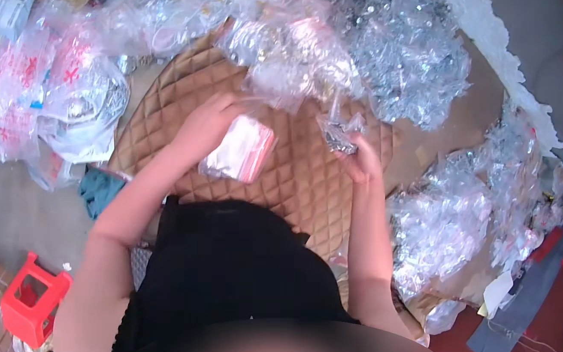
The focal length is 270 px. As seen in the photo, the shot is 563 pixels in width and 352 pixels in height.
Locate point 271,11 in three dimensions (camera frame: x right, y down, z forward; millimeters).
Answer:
(-20, -339, 466)

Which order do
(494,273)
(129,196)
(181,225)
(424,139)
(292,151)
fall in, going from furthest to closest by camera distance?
(494,273) → (424,139) → (292,151) → (181,225) → (129,196)

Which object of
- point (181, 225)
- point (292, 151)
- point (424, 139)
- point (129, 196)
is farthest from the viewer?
point (424, 139)

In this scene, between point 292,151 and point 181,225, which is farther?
point 292,151

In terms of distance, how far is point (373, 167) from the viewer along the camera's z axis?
1.471 feet

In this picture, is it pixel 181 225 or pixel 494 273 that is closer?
pixel 181 225

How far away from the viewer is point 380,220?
456 mm

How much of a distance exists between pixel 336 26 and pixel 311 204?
44.5 cm

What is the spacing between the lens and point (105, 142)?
0.48m

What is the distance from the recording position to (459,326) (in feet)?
3.84

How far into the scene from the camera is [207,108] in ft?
1.32

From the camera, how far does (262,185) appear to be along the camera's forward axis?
61.9 cm

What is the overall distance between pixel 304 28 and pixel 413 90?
0.32 metres

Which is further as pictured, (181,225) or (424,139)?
(424,139)

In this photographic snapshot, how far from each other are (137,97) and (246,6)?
317mm

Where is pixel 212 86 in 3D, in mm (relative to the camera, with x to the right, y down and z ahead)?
(-152, -201, 548)

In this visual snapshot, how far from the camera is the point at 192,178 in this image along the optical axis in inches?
22.57

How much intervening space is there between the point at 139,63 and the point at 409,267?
37.42 inches

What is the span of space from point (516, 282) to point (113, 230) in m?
1.82

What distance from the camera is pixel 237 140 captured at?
22.26 inches

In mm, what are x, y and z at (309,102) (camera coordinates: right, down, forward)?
(63, -169, 594)

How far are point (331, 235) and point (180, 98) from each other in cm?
51.7

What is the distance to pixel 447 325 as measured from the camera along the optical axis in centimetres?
121.1
